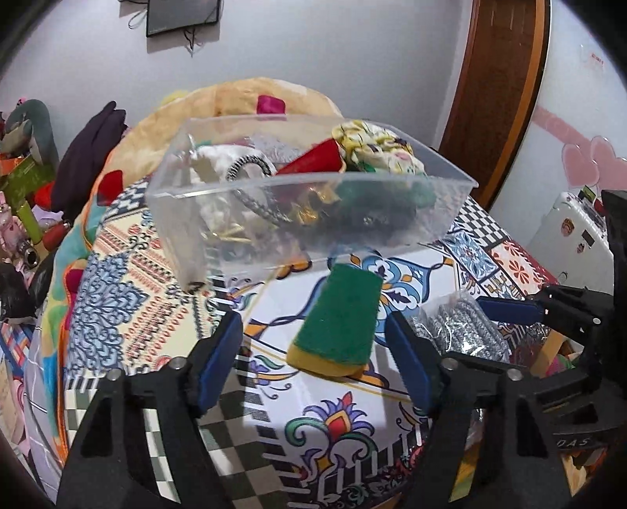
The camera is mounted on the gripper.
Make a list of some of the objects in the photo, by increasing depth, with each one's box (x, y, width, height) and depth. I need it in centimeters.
green and yellow sponge: [286, 264, 97, 113], 10.8 cm
clear plastic bin: [146, 115, 331, 174], 13.6 cm
black and white cord: [225, 155, 67, 71], 13.9 cm
yellow floral cloth: [332, 120, 93, 54], 16.2 cm
red object: [276, 139, 67, 36], 18.3 cm
red object: [256, 95, 30, 19], 55.9 cm

